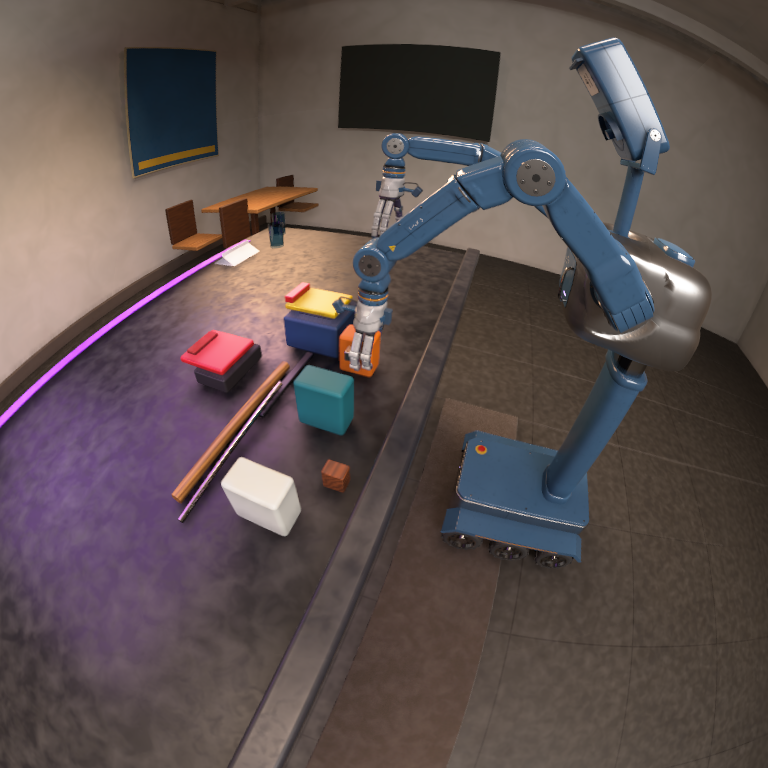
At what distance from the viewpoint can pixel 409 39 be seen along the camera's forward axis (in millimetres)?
2613

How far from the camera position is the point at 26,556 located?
0.360m

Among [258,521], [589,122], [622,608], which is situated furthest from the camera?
[589,122]

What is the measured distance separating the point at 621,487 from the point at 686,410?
1276 millimetres

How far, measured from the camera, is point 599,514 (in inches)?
57.44

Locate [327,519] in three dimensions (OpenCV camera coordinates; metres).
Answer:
(-0.091, 0.219, 0.538)

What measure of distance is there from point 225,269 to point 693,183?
4742 mm

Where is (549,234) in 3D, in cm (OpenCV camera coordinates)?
(196.4, -177.4, 362.1)

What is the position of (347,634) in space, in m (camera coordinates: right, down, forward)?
(-0.132, 0.908, 1.054)

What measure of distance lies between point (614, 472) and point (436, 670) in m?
1.417

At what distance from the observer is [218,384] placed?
72.6 centimetres

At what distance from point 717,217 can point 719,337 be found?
1663 mm

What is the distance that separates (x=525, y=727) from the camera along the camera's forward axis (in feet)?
2.476

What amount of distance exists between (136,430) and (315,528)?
460 millimetres

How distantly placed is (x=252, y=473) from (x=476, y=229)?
13.730ft

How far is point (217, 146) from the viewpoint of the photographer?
10.502 ft

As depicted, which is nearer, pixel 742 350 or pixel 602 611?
pixel 602 611

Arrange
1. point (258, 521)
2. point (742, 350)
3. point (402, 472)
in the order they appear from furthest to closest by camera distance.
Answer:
point (742, 350)
point (402, 472)
point (258, 521)

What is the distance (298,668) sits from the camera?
32.9cm

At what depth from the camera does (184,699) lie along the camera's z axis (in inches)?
11.19

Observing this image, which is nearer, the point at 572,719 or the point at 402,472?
the point at 402,472

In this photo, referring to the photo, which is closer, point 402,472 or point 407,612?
point 402,472

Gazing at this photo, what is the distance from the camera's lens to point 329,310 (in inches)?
32.33
